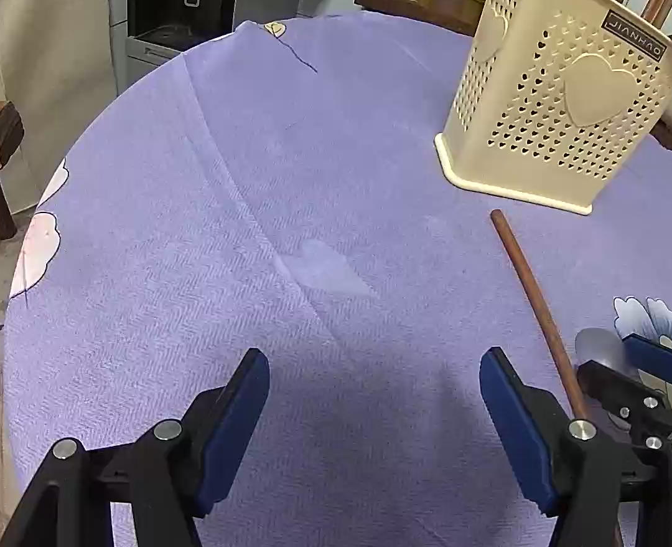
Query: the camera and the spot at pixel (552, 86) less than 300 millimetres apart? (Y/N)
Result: Y
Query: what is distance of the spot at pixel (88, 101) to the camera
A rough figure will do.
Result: 713 millimetres
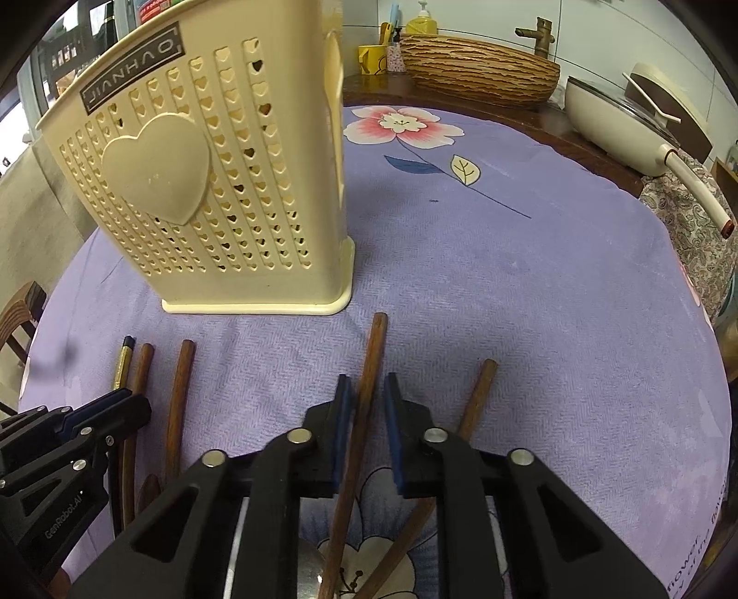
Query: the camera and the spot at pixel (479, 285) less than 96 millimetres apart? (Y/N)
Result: N
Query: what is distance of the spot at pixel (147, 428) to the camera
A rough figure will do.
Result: 113 millimetres
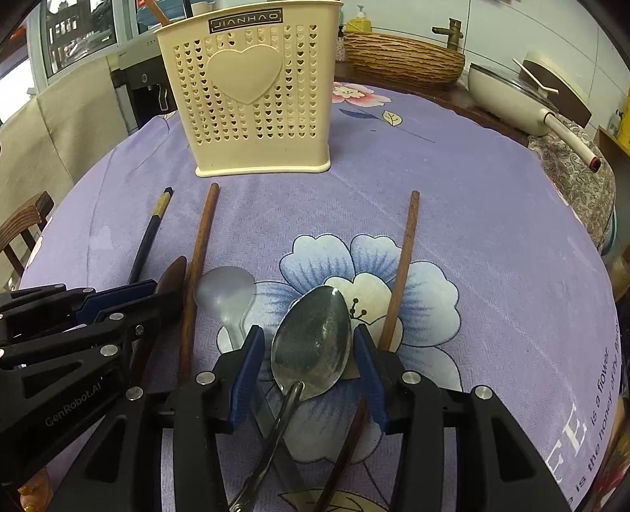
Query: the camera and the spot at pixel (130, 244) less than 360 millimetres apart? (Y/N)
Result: Y
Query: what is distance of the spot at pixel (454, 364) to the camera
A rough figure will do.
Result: 111 millimetres
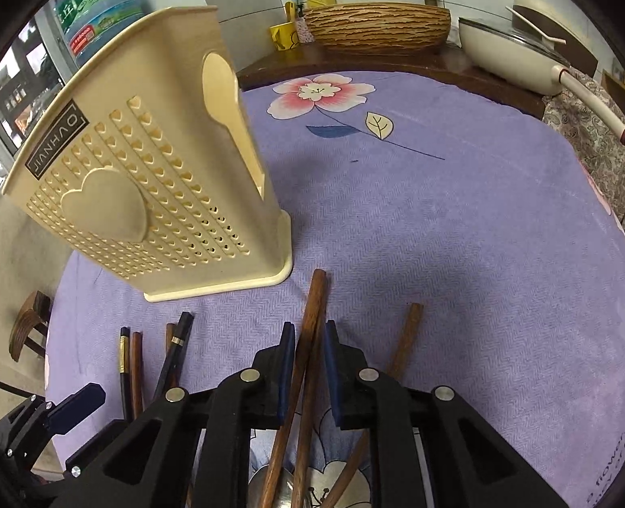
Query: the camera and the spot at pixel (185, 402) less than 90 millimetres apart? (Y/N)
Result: Y
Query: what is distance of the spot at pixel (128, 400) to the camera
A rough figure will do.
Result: 125 millimetres
